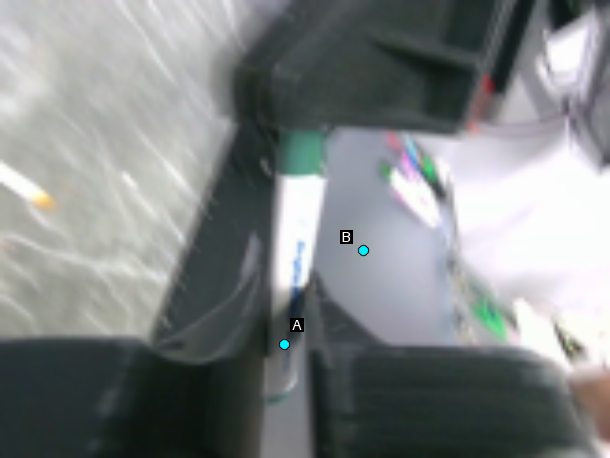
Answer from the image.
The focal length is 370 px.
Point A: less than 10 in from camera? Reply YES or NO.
YES
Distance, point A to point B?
About 17.7 in
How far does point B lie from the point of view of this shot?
About 22.1 in
